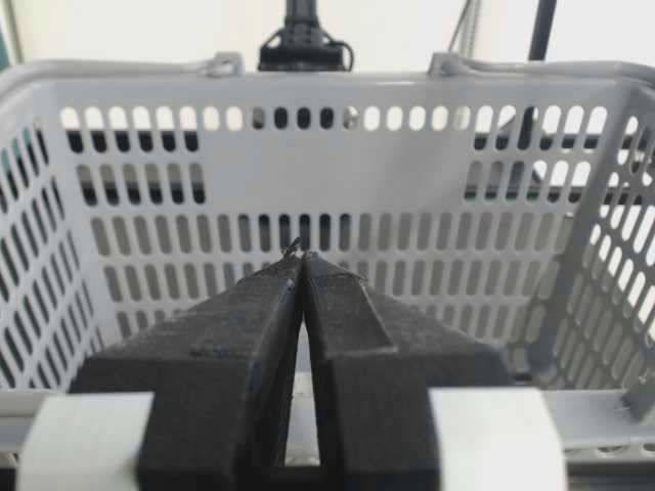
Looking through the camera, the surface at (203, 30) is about 116.3 cm away.
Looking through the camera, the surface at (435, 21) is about 113.3 cm away.
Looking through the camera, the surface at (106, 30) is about 117.2 cm away.
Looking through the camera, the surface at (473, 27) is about 112.6 cm away.
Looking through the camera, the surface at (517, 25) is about 113.1 cm away.
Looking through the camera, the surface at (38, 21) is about 116.4 cm away.
